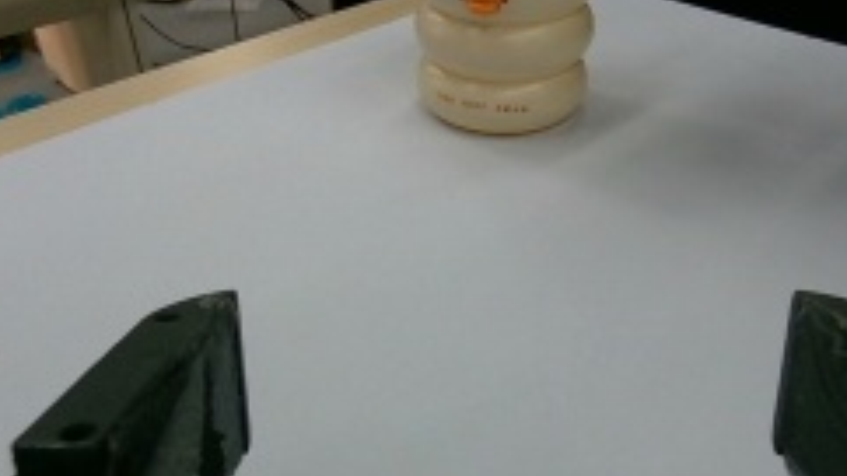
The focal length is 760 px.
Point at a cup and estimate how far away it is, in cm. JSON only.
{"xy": [505, 22], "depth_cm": 39.7}
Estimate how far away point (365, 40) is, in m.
0.563
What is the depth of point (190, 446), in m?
0.080
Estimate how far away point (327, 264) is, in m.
0.351
